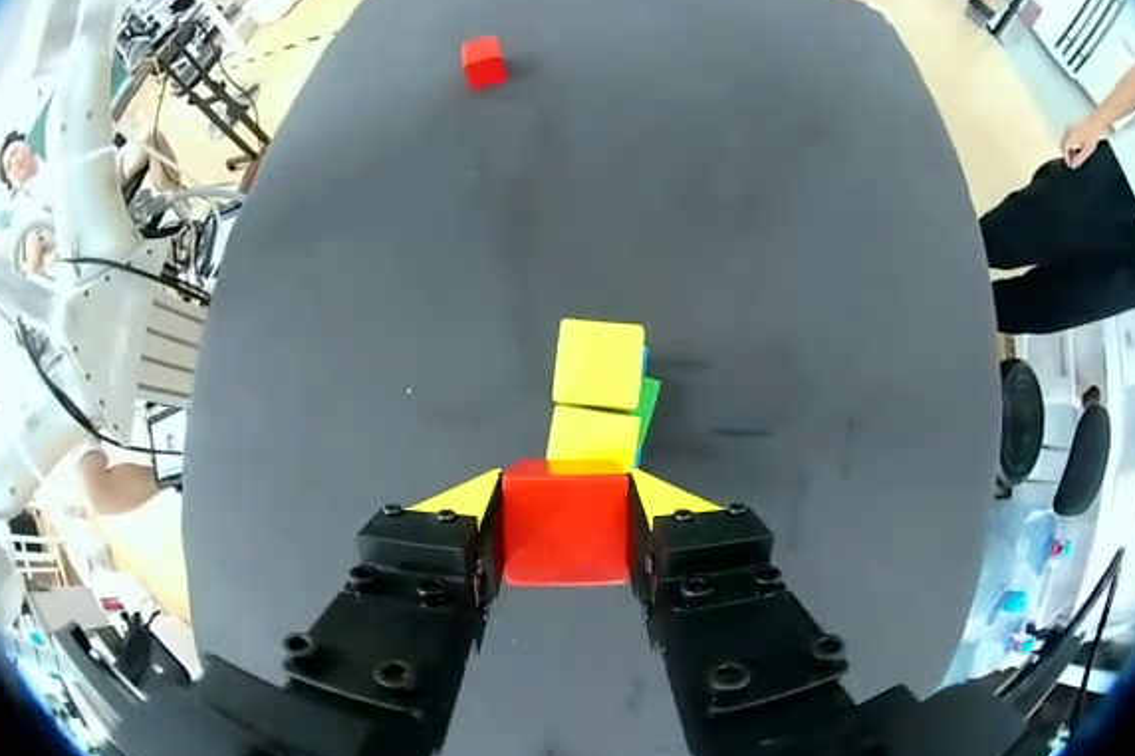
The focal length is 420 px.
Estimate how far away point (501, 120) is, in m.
0.282
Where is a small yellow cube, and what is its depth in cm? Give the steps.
Location: (582, 435)
Edges: (551, 431), (635, 443)
Apparent span = sqrt((635 - 551)**2 + (443 - 431)**2) = 85 px
True span ~ 2.9 cm
Distance = focal length * true span / apparent span = 420 * 2.9 / 85 = 14.3 cm
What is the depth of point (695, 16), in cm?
31.2
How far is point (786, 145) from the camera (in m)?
0.270
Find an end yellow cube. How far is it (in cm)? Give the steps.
Location: (600, 352)
Edges: (557, 360), (642, 368)
Apparent span = sqrt((642 - 557)**2 + (368 - 360)**2) = 85 px
True span ~ 3.0 cm
Distance = focal length * true span / apparent span = 420 * 3.0 / 85 = 14.8 cm
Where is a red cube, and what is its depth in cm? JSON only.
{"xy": [481, 54], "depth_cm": 26.6}
